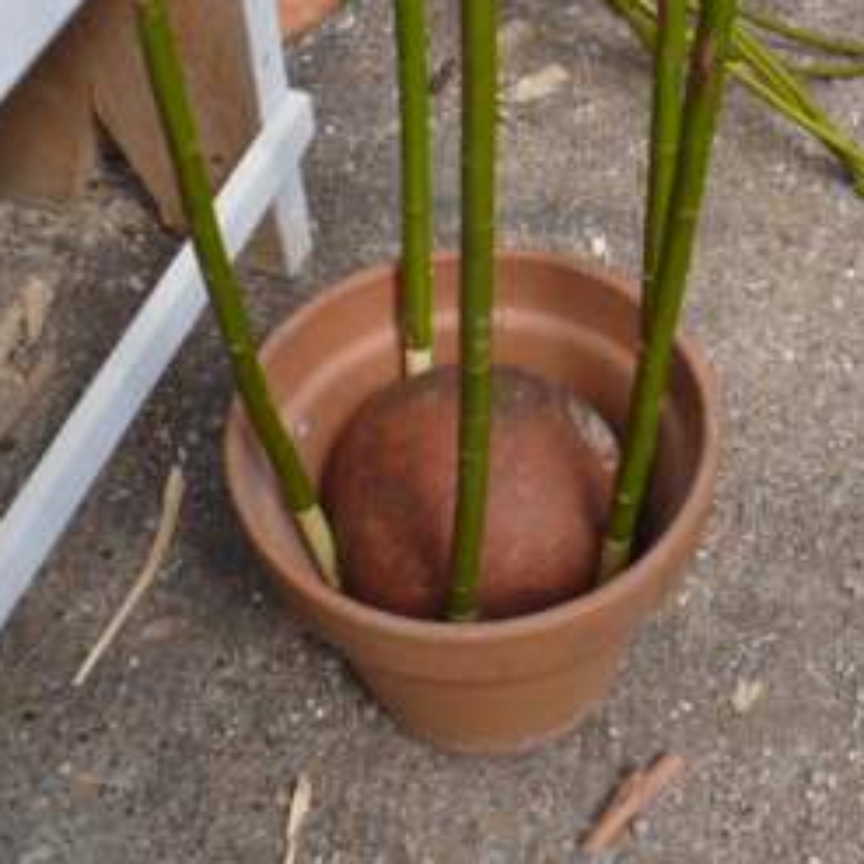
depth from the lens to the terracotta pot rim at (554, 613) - 4.1ft.
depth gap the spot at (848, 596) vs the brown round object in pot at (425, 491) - 0.7ft.
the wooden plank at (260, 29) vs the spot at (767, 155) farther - The spot at (767, 155).
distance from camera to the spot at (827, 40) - 6.1ft.
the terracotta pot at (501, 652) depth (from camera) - 4.1ft.
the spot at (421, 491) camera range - 4.3ft.
